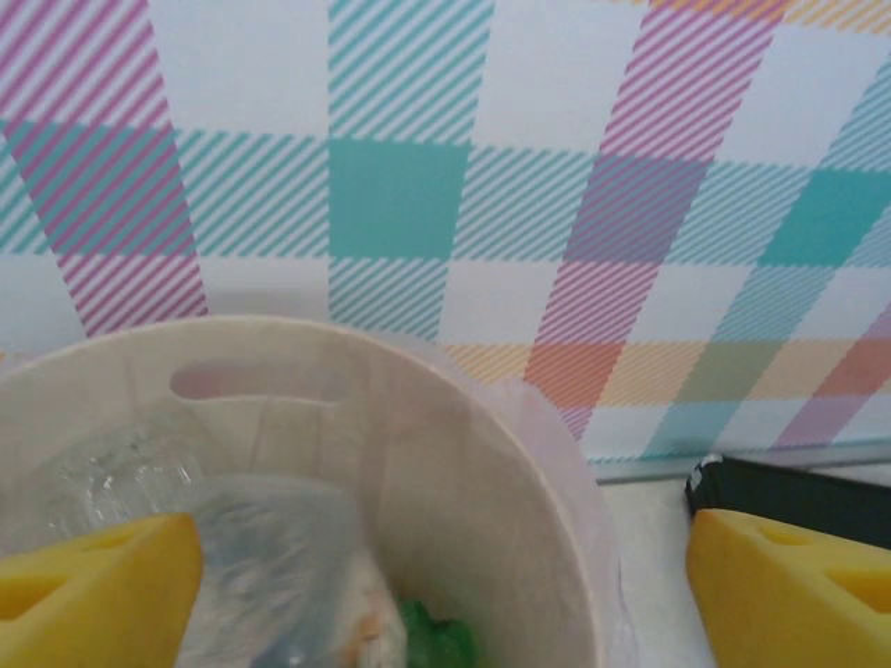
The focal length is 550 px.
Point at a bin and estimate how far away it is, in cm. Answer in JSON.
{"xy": [478, 535], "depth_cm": 26.8}
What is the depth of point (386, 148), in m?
0.337
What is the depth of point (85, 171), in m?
0.316
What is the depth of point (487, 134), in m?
0.340
